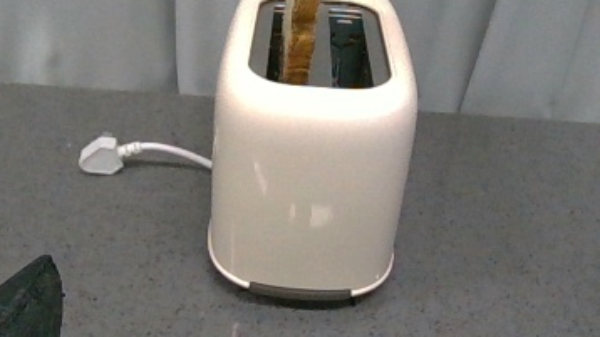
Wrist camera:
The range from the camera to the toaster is 0.406 m.
